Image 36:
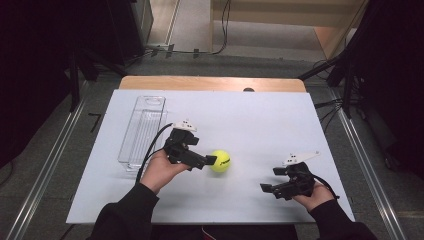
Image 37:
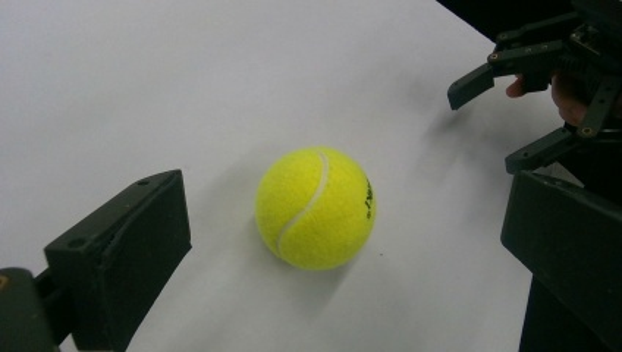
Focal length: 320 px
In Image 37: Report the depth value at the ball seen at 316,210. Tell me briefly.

Measured from the camera, the ball seen at 316,210 is 14.7cm away.

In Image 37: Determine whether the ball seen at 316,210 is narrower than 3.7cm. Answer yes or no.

No

